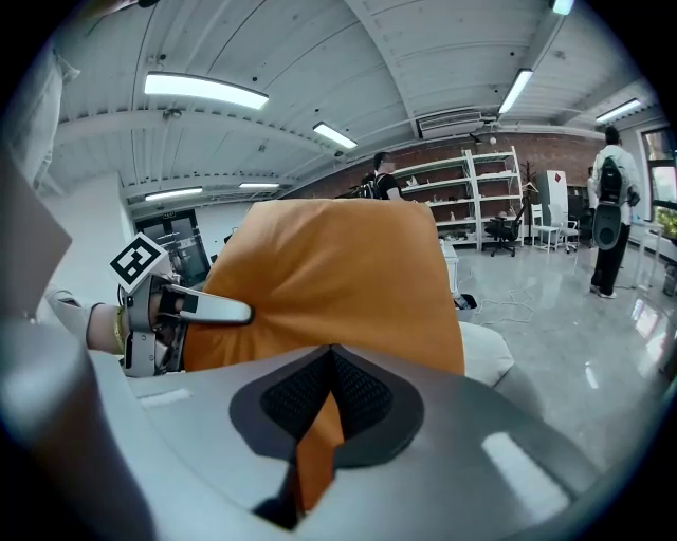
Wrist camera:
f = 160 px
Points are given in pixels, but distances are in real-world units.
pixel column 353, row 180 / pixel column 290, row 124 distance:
2.42 m
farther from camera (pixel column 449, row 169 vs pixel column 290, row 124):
pixel column 449, row 169
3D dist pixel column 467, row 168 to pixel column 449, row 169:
0.42 m
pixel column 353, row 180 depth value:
4.19 m
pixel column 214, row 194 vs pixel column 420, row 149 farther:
pixel column 214, row 194
